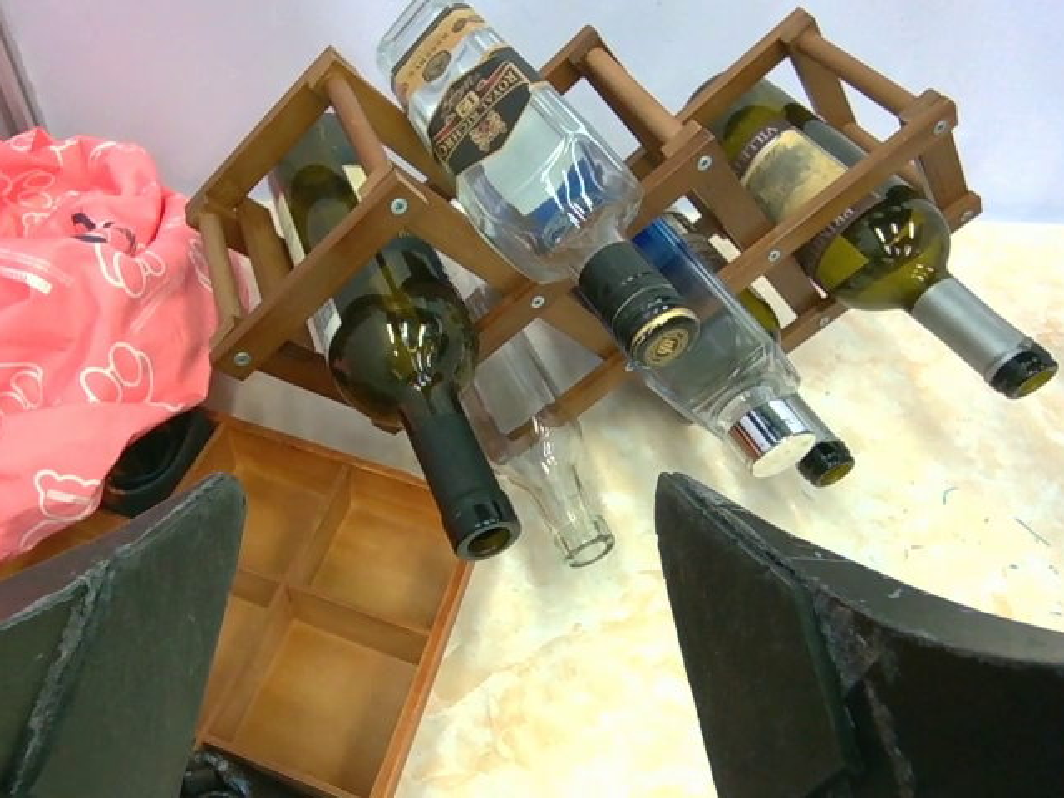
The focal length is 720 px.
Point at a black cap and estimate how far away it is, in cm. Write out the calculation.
Position in the image: (1029, 369)
Opposite edges: (1004, 394), (1046, 352)
Apparent span = √((1046 − 1004)² + (394 − 352)²) = 59 px
Physical span ≈ 2.9 cm
Depth = focal length × physical span ÷ apparent span = 720 × 2.9 ÷ 59 = 35.4 cm
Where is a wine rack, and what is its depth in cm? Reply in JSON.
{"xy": [677, 165], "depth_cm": 34.3}
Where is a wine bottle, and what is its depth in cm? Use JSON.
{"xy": [873, 258], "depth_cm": 41.2}
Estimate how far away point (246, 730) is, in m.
0.370
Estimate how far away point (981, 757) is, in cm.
5.9
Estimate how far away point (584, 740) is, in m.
0.381
